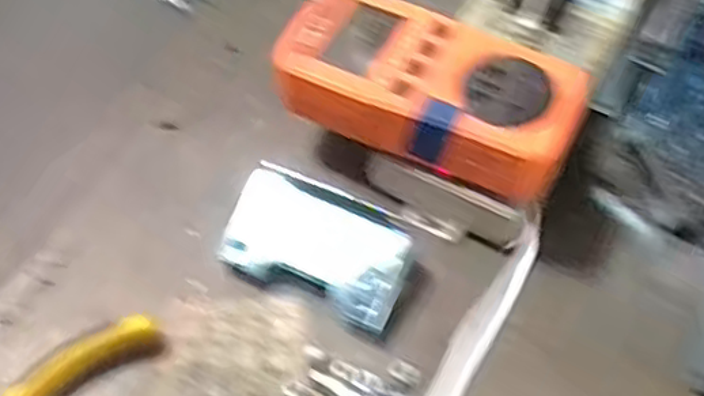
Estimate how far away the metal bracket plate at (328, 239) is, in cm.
36.2
